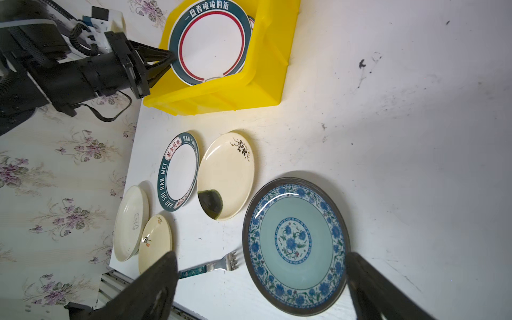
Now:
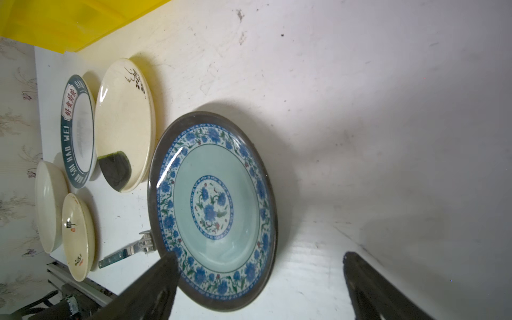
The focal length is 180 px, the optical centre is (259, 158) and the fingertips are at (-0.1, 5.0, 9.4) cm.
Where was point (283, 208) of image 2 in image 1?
[349, 247]
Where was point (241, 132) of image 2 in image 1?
[326, 195]
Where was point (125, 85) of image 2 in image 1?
[229, 147]
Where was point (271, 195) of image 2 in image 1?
[346, 236]
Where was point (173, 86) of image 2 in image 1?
[268, 155]
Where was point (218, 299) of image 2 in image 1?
[297, 308]
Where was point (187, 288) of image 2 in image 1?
[270, 298]
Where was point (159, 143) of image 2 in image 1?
[257, 191]
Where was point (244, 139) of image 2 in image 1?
[328, 199]
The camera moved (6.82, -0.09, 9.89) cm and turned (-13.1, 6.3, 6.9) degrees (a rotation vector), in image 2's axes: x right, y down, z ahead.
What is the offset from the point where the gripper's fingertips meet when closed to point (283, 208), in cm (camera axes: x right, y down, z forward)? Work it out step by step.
In image 1: (349, 247)
Lens distortion: small
With the camera's turn undone = (349, 247) rotated by (13.1, -6.3, -6.9) degrees = (326, 189)
Disparity in x = 326 - 283 = 43 px
Pixels from centre = 326 - 259 = 67 px
Depth = (focal length · move right - pixels from centre · move ahead) / disparity = (180 · 6.82 - 67 · 9.89) / 43 = (1227.6 - 662.63) / 43 = 564.97 / 43 = 13.1 cm
Right of the camera ≈ 1.7 cm
Down from the camera ≈ 3.4 cm
From the fingertips = (right, down, depth) - fingertips = (1.7, 3.4, 13.1) - (-0.1, 5.0, 9.4) = (1.8, -1.6, 3.7) cm
Between the fingers? no
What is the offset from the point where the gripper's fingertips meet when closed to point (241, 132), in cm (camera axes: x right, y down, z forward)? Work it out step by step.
In image 1: (326, 195)
Lens distortion: small
With the camera's turn undone = (326, 195) rotated by (13.1, -6.3, -6.9) degrees = (305, 146)
Disparity in x = 305 - 241 = 64 px
Pixels from centre = 305 - 259 = 46 px
Depth = (focal length · move right - pixels from centre · move ahead) / disparity = (180 · 6.82 - 46 · 9.89) / 64 = (1227.6 - 454.94) / 64 = 772.66 / 64 = 12.1 cm
Right of the camera = (x - centre x) · depth / focal length = (241 - 259) · 12.1 / 180 = -1.2 cm
Down from the camera = (y - centre y) · depth / focal length = (132 - 158) · 12.1 / 180 = -1.7 cm
From the fingertips = (right, down, depth) - fingertips = (-1.2, -1.7, 12.1) - (-0.1, 5.0, 9.4) = (-1.1, -6.7, 2.7) cm
Between the fingers? no
